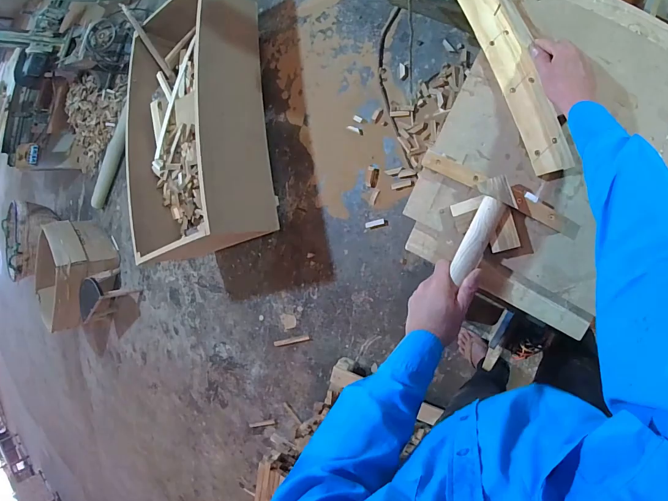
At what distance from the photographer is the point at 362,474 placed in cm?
36.6

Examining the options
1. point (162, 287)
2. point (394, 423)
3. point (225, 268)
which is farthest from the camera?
point (162, 287)

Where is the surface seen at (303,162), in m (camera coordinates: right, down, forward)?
(-0.146, -0.392, 1.658)

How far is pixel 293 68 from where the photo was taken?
170.8cm

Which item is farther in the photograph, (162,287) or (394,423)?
(162,287)

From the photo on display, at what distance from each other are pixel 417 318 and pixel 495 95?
377 mm

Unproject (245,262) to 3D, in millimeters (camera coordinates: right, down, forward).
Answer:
(-448, 51, 1858)

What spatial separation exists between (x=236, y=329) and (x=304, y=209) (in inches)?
29.19

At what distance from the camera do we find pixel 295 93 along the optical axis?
1.690 meters

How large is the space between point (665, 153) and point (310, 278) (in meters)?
1.443

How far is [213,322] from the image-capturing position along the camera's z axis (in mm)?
2009

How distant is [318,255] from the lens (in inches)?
65.32

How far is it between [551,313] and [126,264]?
2684 millimetres

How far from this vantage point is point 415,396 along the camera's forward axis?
0.462m

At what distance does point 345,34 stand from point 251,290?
51.60 inches

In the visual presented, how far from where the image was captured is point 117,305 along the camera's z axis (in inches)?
98.71

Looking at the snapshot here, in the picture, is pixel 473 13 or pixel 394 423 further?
pixel 473 13

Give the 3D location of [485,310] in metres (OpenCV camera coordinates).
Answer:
(0.362, 0.143, 0.846)

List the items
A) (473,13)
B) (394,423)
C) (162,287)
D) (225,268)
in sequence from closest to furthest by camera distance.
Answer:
(394,423) < (473,13) < (225,268) < (162,287)

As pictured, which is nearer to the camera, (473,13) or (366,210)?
(473,13)

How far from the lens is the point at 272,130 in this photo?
1753 millimetres

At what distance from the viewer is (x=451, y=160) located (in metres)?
0.566

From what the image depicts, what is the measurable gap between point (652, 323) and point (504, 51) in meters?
0.483
